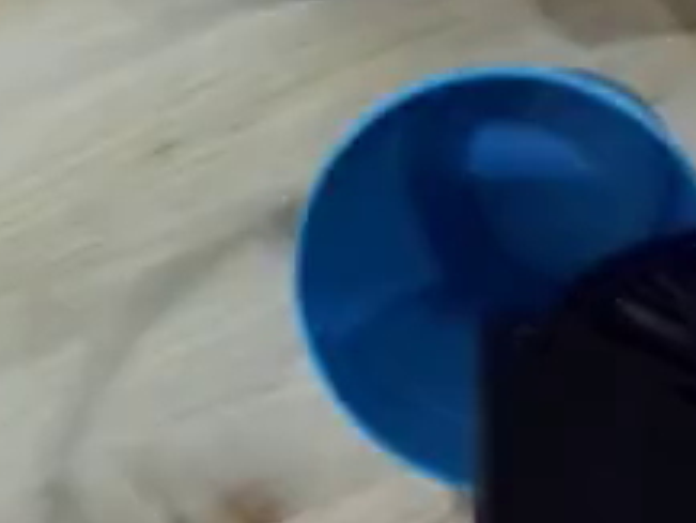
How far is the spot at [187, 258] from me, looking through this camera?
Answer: About 0.448 m.
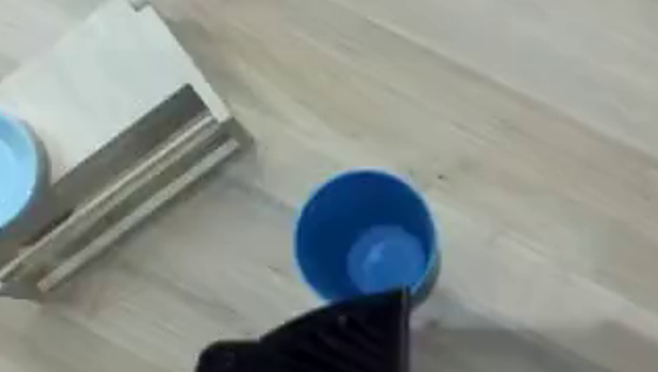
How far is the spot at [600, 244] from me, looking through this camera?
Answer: About 0.473 m.
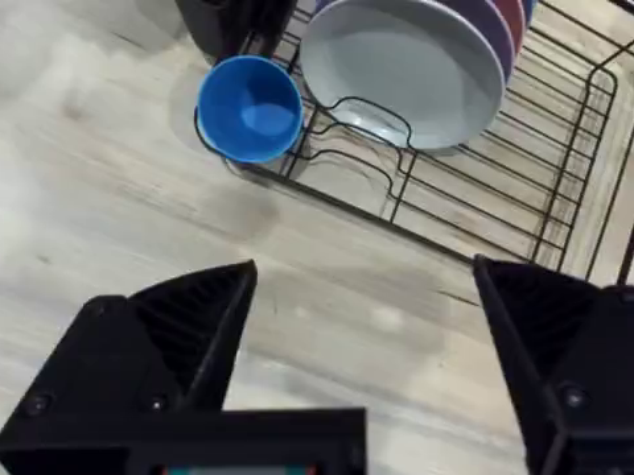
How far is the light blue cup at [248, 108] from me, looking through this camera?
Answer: About 0.449 m.
